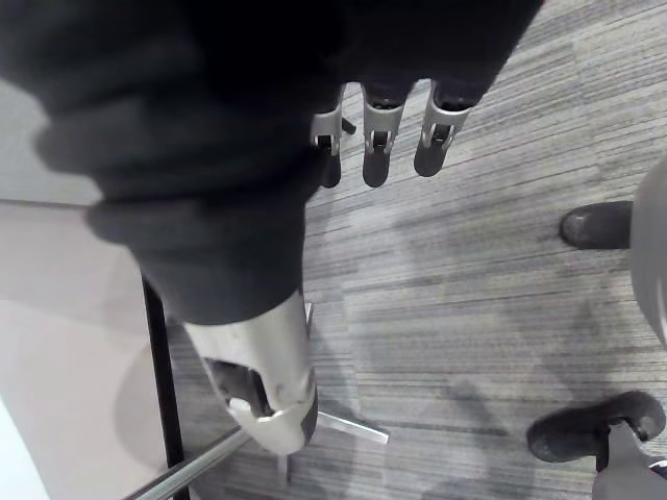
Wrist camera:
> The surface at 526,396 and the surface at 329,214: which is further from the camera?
the surface at 329,214
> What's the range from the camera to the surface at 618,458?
about 36.7 cm
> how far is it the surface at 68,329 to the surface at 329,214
about 69.7 cm
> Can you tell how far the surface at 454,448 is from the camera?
about 55.5 cm
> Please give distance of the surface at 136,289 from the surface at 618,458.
about 107.6 cm
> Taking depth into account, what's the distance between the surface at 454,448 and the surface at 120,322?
about 86.9 cm
